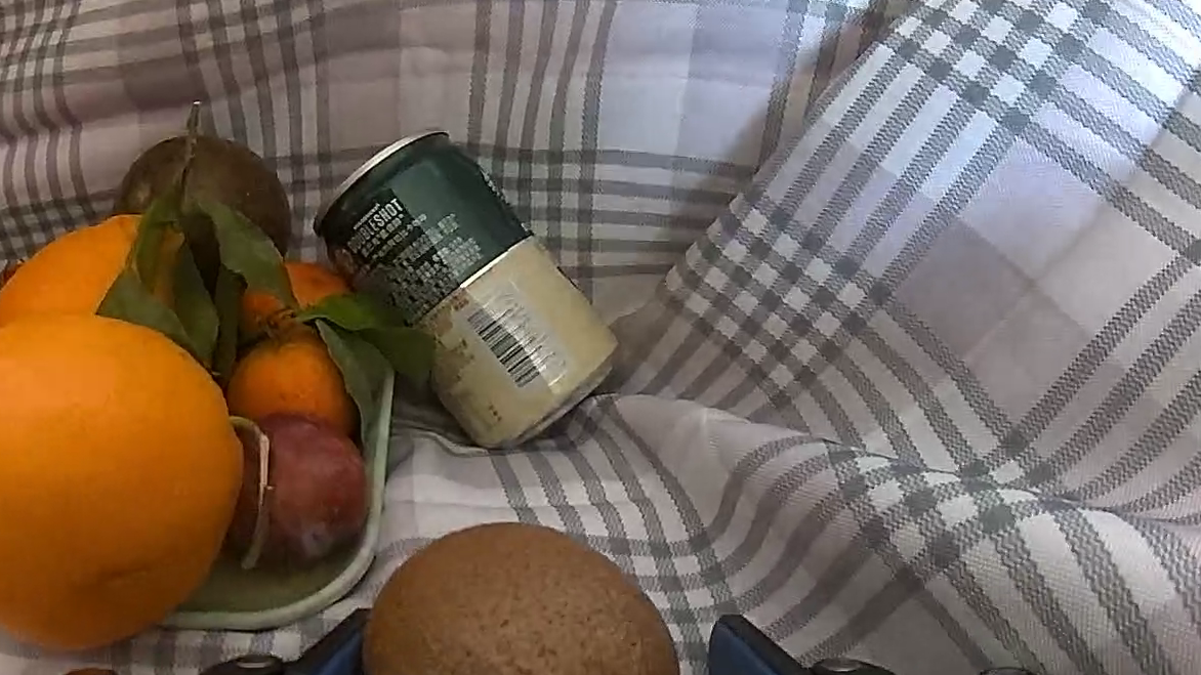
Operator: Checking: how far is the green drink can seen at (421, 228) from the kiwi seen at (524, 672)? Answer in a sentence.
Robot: The distance from the green drink can seen at (421, 228) to the kiwi seen at (524, 672) is 0.139 m.
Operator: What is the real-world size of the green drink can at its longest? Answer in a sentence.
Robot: The span of the green drink can along its longest direction is 0.093 m.
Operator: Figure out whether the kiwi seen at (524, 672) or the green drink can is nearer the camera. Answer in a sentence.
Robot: For the green drink can versus the kiwi seen at (524, 672), closer to the camera is the kiwi.
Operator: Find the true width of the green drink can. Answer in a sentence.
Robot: The width across the green drink can works out to 0.043 m.
